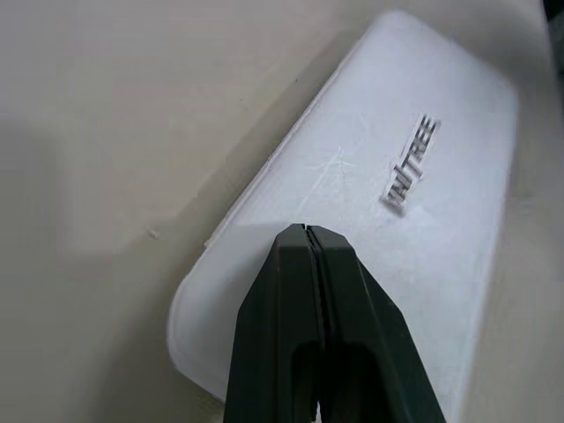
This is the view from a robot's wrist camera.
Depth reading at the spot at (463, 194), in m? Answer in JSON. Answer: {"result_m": 0.126}
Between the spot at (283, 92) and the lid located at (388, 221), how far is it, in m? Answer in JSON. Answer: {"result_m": 0.078}
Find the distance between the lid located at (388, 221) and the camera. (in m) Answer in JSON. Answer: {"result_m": 0.111}
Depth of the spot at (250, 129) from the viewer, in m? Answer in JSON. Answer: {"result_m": 0.142}
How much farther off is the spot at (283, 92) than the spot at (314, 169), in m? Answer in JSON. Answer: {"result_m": 0.043}
